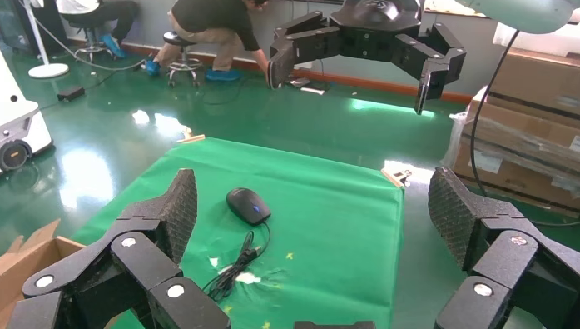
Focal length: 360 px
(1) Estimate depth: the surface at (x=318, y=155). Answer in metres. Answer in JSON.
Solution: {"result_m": 2.38}
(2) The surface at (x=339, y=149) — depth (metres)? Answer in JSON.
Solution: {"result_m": 2.44}
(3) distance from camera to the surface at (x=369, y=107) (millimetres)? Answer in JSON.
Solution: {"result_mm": 2990}
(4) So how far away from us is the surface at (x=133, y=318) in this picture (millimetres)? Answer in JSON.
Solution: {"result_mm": 540}
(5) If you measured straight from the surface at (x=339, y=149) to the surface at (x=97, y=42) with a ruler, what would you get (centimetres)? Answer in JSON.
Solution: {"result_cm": 321}
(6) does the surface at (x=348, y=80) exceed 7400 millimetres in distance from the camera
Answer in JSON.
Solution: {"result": false}
